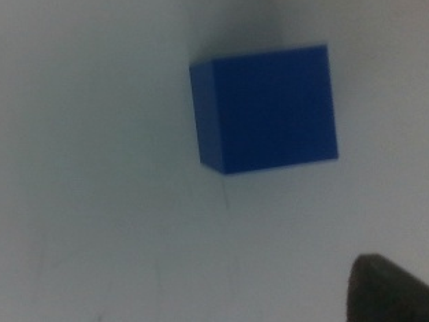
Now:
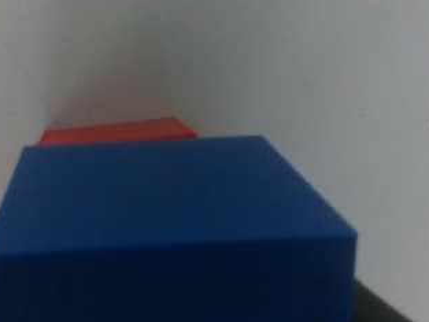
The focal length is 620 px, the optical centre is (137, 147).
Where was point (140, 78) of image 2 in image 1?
out of view
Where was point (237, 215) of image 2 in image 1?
on the gripper
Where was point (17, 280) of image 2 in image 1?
on the gripper
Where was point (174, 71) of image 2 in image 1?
out of view
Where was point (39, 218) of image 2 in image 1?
on the gripper
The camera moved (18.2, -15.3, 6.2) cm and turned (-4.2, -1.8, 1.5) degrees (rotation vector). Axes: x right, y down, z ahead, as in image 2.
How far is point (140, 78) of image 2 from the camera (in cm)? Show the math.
In image 1: out of view, so can't triangulate
Depth by eye ≈ 22.7 cm
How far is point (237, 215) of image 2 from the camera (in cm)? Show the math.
In image 1: it moves with the camera, so can't triangulate
Depth by eye ≈ 10.0 cm
